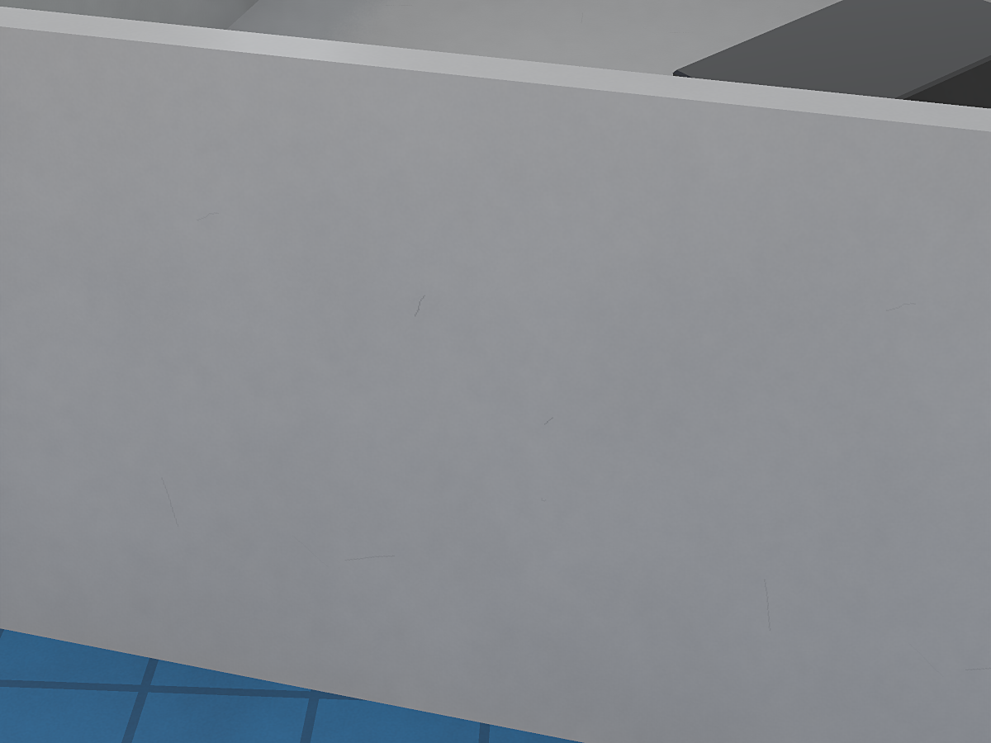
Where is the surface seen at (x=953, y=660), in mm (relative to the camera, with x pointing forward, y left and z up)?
(347, -99, -63)

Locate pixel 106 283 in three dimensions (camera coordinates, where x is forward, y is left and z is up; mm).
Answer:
(352, 86, 19)

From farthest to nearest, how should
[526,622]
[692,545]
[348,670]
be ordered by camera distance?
[348,670] → [526,622] → [692,545]

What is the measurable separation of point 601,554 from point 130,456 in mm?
114

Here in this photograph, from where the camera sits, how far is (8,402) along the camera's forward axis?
14.93 inches

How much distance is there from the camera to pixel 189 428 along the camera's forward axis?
36.9 cm

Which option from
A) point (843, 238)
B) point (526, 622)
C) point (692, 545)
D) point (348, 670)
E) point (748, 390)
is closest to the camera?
point (843, 238)

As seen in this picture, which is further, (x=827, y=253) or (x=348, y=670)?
(x=348, y=670)

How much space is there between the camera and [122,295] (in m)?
0.35

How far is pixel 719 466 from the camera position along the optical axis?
33.6 centimetres

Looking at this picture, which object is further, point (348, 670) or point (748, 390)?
point (348, 670)

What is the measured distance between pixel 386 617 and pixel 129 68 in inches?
5.65

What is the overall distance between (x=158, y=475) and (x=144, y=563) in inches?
1.16

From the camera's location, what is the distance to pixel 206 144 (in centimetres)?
32.6

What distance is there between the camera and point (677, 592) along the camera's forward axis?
35.7 cm

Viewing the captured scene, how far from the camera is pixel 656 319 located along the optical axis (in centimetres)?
32.1

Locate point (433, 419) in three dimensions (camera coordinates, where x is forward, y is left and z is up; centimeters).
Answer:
(34.9, 1.3, -1.1)

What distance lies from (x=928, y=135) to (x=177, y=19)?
0.50 meters

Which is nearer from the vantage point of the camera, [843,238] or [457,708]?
[843,238]

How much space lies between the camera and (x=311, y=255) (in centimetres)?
33.4

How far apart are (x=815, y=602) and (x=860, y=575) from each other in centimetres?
1.3

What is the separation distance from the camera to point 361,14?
2.602 feet

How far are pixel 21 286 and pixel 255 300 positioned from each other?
5.7 centimetres
